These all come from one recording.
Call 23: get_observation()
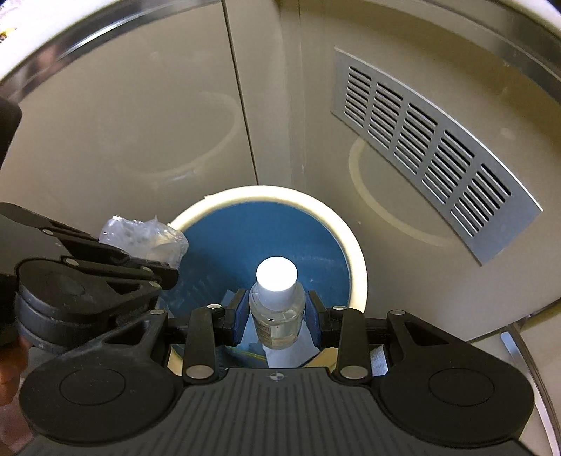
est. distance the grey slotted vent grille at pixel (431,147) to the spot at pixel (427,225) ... 3.2 inches
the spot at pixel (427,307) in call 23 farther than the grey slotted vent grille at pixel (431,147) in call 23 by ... 3.9 inches
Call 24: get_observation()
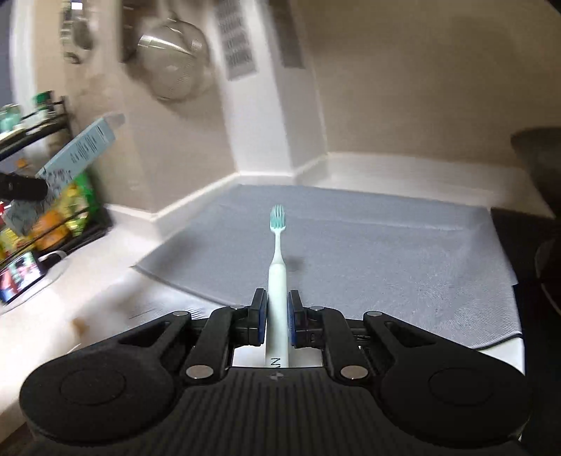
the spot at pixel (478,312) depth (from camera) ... 6.6 inches
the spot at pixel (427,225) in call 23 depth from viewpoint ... 8.9 inches
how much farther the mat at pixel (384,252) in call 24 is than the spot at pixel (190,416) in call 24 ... 9.9 inches
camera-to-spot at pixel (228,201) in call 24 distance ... 19.5 inches
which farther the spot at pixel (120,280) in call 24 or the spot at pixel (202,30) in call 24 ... the spot at pixel (202,30) in call 24
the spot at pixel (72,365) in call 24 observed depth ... 1.8 inches
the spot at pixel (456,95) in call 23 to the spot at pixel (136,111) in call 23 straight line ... 12.7 inches
